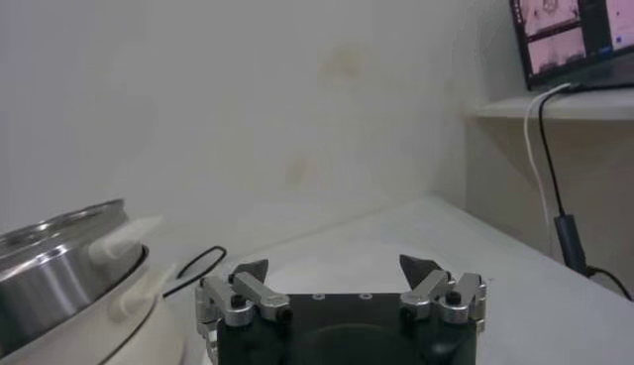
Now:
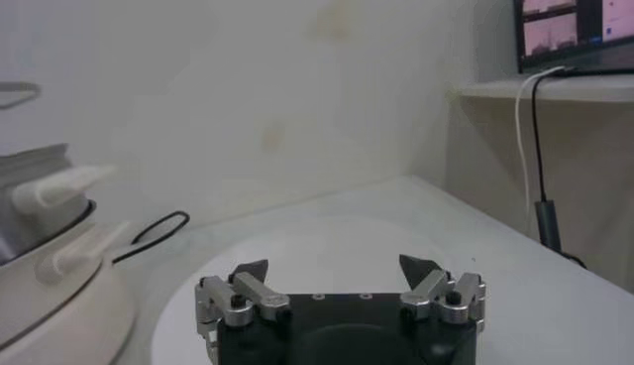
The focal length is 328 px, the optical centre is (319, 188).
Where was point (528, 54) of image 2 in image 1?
[535, 72]
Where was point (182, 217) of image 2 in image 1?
[220, 252]
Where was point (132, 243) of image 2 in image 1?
[177, 277]
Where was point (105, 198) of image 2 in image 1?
[156, 242]
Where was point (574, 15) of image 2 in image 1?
[578, 29]
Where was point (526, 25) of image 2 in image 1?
[530, 45]
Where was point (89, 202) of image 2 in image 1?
[143, 249]
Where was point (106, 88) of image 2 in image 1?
[149, 143]
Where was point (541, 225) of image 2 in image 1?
[562, 240]
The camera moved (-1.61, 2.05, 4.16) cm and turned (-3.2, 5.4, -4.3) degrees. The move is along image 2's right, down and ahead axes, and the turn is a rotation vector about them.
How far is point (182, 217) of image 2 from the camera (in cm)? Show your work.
Same point in image 1: (220, 252)
Lens distortion: small
Without the rotation = (220, 252) rotated by (3.2, -5.4, 4.3) degrees = (182, 226)
Shift in y = 226 - 217 = 9 px, too small to triangulate
Depth ~ 64.1 cm
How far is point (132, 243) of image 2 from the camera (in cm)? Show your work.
Same point in image 1: (177, 277)
Lens distortion: small
Without the rotation = (177, 277) rotated by (3.2, -5.4, 4.3) degrees = (135, 249)
Shift in y = 249 - 243 = 6 px, too small to triangulate
Depth ~ 63.0 cm
